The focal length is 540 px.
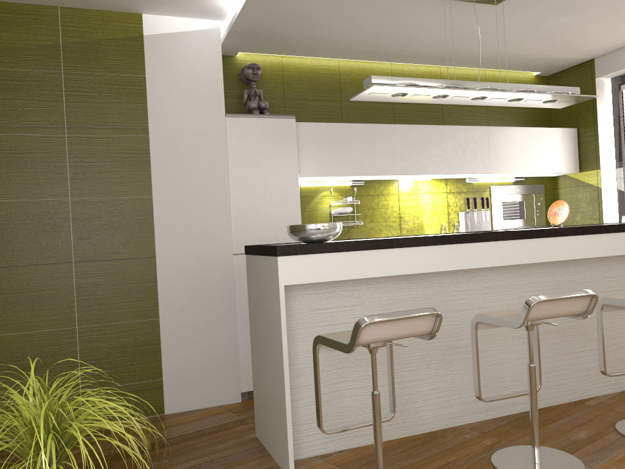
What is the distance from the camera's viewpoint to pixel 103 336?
3581 mm

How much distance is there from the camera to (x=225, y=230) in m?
3.89

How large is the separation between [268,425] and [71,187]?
198 cm

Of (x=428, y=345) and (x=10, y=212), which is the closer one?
(x=428, y=345)

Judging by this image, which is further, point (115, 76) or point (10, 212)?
point (115, 76)

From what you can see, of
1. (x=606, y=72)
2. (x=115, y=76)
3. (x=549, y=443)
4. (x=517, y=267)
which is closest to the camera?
(x=549, y=443)

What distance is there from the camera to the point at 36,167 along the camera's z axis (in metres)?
3.46

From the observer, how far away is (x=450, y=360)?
3.19 metres

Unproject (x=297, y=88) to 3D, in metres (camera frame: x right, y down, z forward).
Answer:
(-0.13, -1.24, 4.60)

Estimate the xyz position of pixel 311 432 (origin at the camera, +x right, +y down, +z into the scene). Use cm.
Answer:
(0, 105, 288)

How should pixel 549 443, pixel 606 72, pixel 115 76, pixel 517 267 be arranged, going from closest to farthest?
pixel 549 443, pixel 517 267, pixel 115 76, pixel 606 72

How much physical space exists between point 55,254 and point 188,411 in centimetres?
138

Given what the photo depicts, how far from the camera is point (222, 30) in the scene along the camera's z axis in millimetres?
4093

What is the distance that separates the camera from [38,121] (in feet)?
11.4

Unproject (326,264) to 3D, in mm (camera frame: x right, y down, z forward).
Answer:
(69, 148, 2704)

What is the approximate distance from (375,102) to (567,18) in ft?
5.36

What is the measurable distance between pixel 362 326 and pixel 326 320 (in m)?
0.90

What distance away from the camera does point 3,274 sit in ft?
11.1

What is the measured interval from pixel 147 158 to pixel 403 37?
216 cm

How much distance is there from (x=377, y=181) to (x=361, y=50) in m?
1.13

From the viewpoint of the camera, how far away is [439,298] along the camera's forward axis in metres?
3.17

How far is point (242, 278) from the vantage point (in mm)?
3925

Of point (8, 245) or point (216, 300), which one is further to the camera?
point (216, 300)
